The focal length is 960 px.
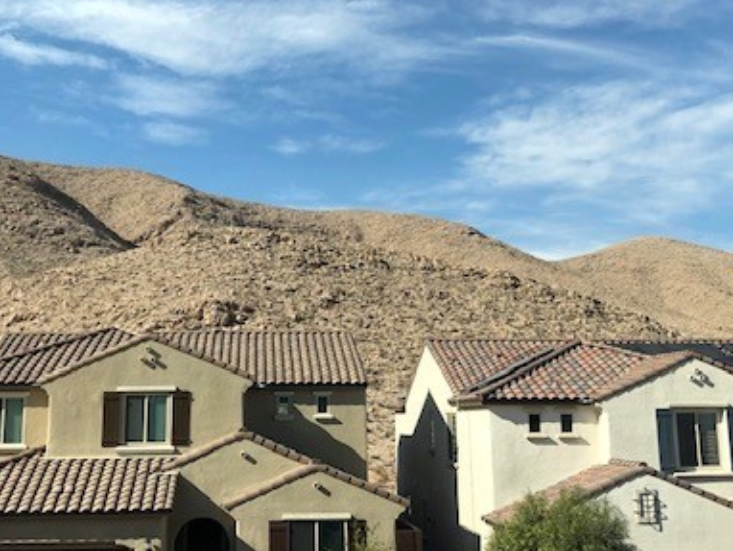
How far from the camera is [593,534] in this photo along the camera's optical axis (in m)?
20.8

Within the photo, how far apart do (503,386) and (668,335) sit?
53.7 m

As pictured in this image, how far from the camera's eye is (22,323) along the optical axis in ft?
211

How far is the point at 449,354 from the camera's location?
31180 mm

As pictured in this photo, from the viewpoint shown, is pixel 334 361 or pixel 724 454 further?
pixel 334 361

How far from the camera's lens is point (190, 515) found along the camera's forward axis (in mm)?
24845

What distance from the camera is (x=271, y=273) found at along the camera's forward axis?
70.0m

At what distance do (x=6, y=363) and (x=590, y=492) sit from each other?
17085 millimetres

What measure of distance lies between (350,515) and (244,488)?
2.91 m

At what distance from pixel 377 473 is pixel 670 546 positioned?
1863 cm

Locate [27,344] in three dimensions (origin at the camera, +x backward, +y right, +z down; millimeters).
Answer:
(-32742, -11747, 2421)

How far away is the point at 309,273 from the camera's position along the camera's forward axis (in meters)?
72.0

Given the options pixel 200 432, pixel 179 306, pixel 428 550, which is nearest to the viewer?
pixel 200 432

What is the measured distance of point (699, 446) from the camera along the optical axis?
85.3ft

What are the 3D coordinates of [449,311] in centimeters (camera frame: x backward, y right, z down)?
(-6857, 579, 253)

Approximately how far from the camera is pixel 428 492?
32.7 m

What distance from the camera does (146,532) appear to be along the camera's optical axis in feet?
76.0

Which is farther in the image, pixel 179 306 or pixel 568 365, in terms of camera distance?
pixel 179 306

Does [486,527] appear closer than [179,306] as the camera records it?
Yes

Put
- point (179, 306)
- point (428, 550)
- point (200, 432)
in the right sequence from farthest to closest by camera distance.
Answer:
point (179, 306) > point (428, 550) > point (200, 432)

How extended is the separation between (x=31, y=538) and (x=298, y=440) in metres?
9.36

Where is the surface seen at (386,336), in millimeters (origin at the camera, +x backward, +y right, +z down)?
(-61543, 1218, 3869)

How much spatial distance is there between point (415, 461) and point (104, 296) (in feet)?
125
